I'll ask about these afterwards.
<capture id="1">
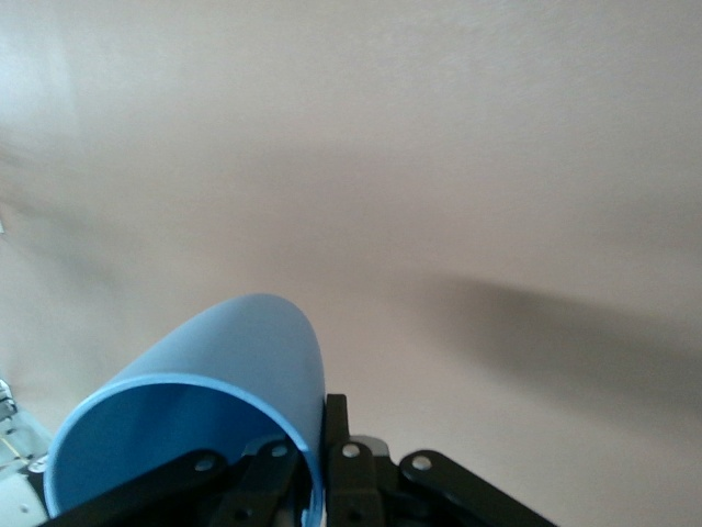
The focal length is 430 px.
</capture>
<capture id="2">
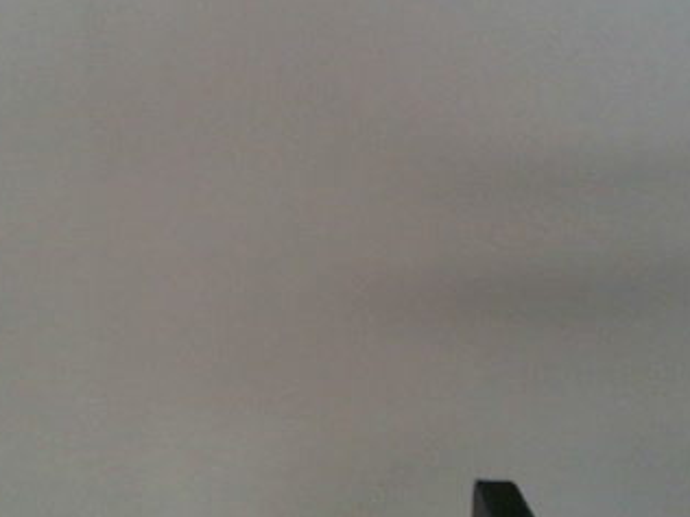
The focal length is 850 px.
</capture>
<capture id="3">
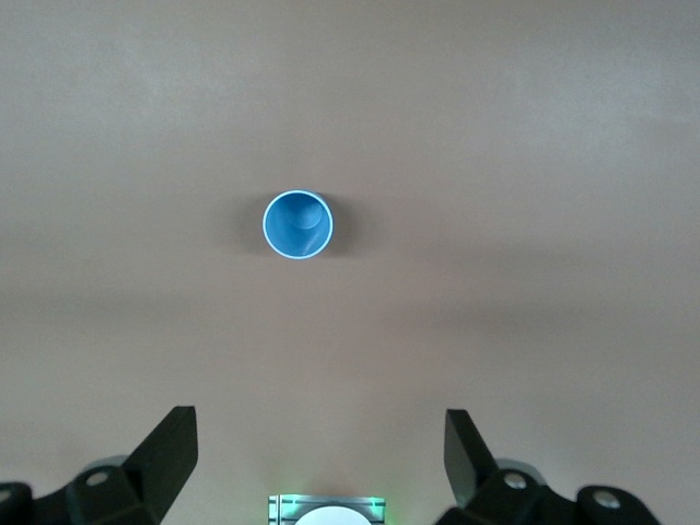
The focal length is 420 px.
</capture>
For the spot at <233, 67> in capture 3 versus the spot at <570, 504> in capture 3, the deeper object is the spot at <233, 67> in capture 3.
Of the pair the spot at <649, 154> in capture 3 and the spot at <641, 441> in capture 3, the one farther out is the spot at <641, 441> in capture 3.
